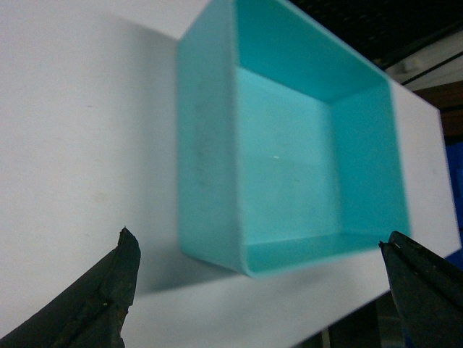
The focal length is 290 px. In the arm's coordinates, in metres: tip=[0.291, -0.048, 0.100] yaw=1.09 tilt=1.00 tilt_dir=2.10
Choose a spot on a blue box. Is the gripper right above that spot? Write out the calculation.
Blue box: pixel (289, 167)
Where the gripper would land: (111, 257)
Error right in the image ~ 0.220 m
Error up in the image ~ 0.112 m
Image right, in the arm's axes = (cos(yaw), sin(yaw)) = (cos(1.09), sin(1.09)) = (0.462, 0.887)
Image up, in the arm's axes = (-sin(yaw), cos(yaw)) = (-0.887, 0.462)
Move = error right * image right + error up * image up = 0.220 * (0.462, 0.887) + 0.112 * (-0.887, 0.462) = (0.002, 0.247) m
Goal = tip + move = (0.291, -0.048) + (0.002, 0.247) = (0.293, 0.199) m
Length of the move = sqrt(0.002**2 + 0.247**2) = 0.247 m
Lined up (within 0.02 m)? 0.247 >= 0.02, so no
